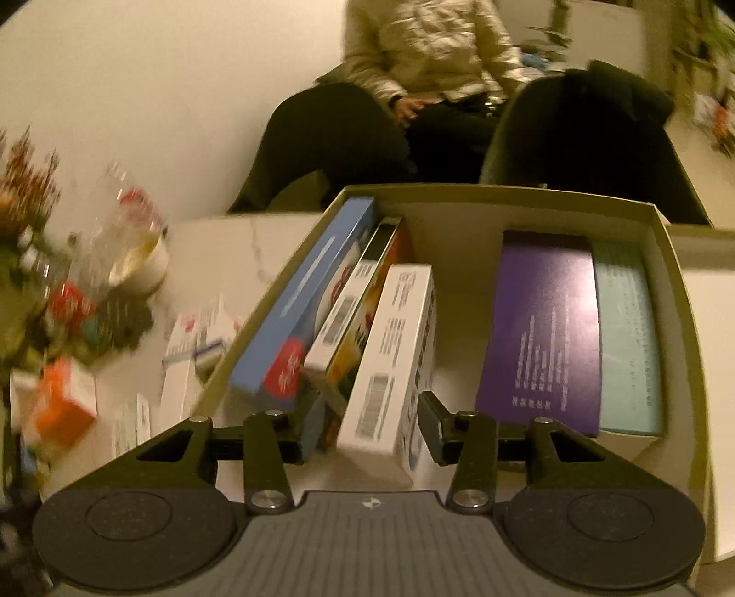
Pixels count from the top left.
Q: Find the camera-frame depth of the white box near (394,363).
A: 18.8 centimetres
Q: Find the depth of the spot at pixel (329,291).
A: 22.2 centimetres
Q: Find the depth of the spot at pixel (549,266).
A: 19.9 centimetres
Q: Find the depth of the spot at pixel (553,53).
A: 233.4 centimetres
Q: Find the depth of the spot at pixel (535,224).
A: 21.9 centimetres
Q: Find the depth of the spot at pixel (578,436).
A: 7.5 centimetres
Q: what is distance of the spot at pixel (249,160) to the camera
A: 92.3 centimetres
